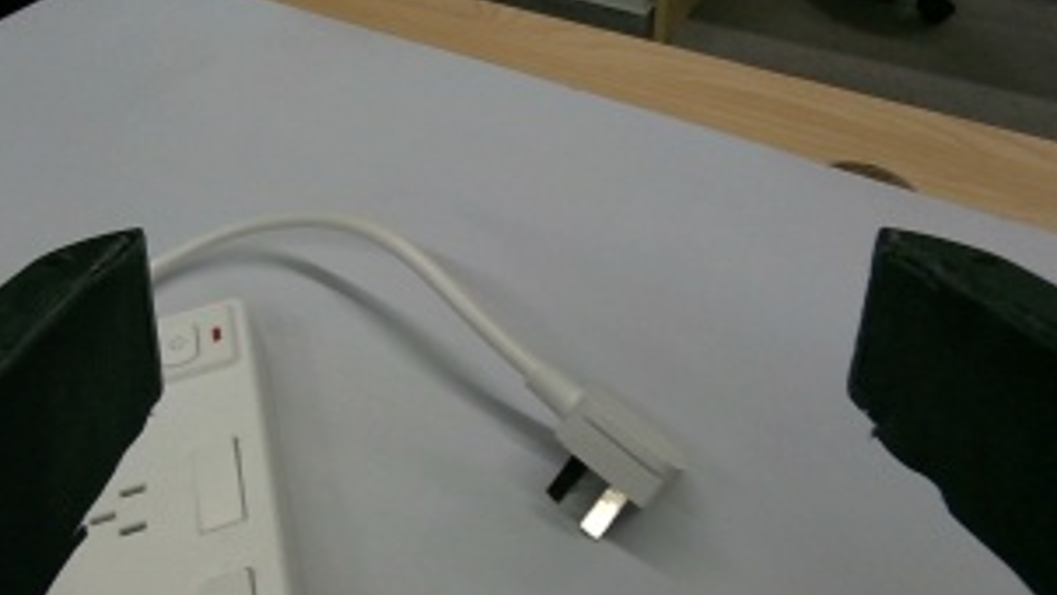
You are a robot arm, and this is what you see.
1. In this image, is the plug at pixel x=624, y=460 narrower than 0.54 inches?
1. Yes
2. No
2
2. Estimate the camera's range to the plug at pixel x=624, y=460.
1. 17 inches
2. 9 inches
2
